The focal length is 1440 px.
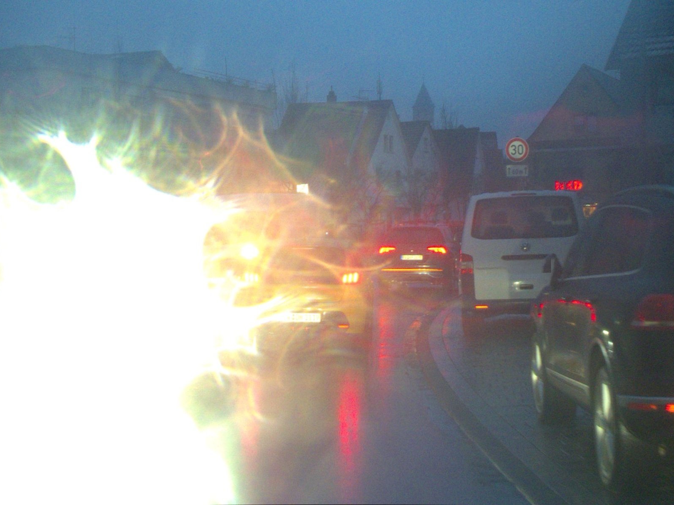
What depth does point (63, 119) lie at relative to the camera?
6824cm

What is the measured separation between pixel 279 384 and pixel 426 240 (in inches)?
656

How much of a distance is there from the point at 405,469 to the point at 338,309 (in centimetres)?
825

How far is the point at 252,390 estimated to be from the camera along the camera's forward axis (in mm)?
17446

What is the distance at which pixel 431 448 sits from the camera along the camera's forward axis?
10.3 meters

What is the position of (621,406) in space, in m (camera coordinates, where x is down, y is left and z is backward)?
(0.86, -1.60, -8.09)

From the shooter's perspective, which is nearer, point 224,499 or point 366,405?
point 224,499

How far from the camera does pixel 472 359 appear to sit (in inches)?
654

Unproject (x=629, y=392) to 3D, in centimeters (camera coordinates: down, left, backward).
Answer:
(78, -163, -807)

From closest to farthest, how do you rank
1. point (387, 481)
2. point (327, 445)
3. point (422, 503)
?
point (422, 503) → point (387, 481) → point (327, 445)

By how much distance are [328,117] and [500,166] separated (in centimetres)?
1432

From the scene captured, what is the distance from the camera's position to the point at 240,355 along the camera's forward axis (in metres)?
17.7

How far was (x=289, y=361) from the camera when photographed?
17.4 meters

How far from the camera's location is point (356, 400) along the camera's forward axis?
17.6 meters

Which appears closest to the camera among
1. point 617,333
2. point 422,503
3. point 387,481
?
point 617,333

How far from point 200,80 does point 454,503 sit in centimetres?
7234

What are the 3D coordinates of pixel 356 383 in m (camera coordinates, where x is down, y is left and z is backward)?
(1.59, -0.23, -17.60)

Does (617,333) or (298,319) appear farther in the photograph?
(298,319)

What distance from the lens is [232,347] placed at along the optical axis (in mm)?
17462

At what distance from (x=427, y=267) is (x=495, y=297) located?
1438 cm

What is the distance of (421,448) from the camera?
10.2 meters

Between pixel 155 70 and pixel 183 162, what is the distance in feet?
17.7
